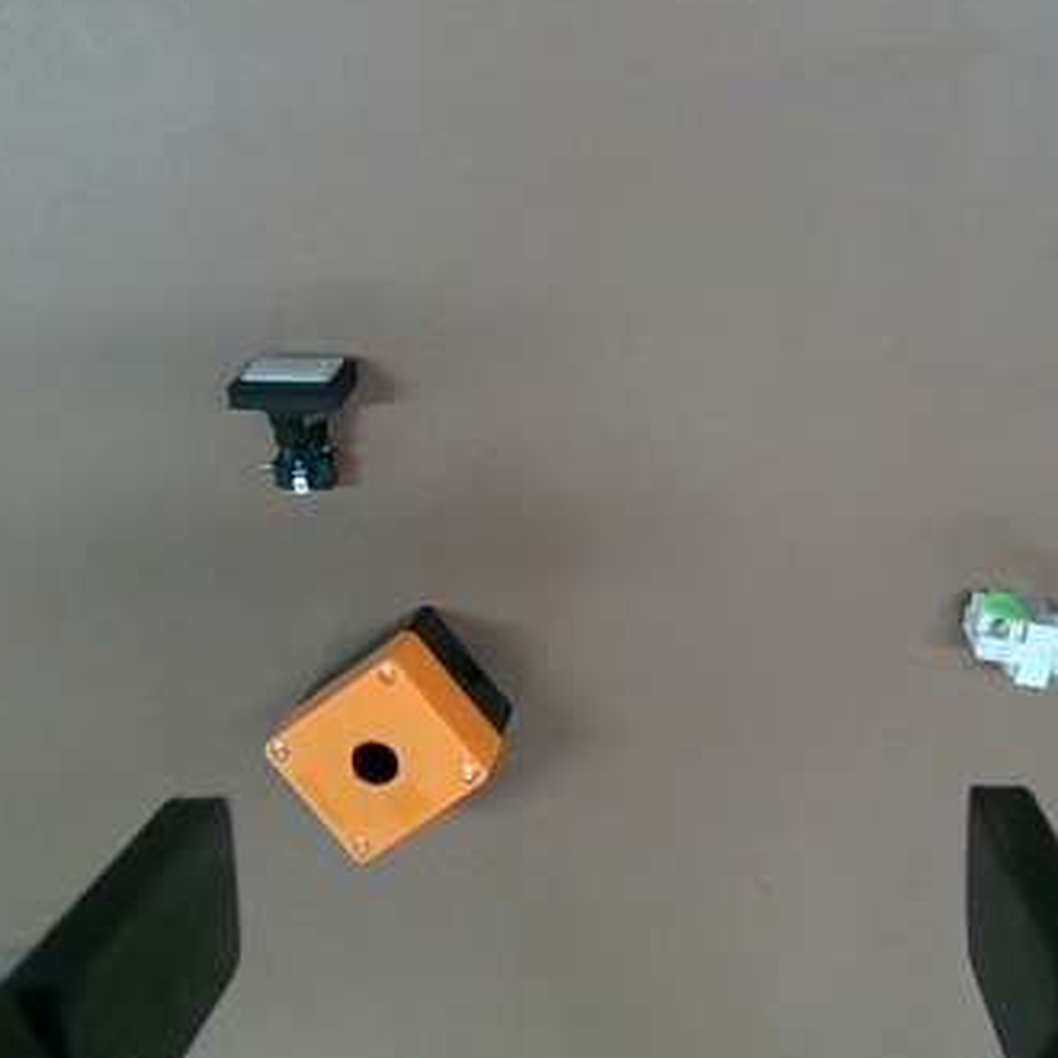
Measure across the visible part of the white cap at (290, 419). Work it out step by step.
Physical span ≈ 6.3 cm
Endpoints: (285, 488), (295, 354)
Apparent span = √((295 - 285)² + (488 - 354)²) = 134 px
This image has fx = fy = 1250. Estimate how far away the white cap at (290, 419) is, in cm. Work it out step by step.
Depth = focal length × physical span / apparent span = 1250 × 6.3 / 134 = 58.8 cm
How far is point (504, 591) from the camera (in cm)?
60.1
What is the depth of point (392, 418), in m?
0.59
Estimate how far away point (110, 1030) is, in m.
0.12
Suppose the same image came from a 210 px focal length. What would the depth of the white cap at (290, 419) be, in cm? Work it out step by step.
Depth = focal length × physical span / apparent span = 210 × 6.3 / 134 = 9.9 cm
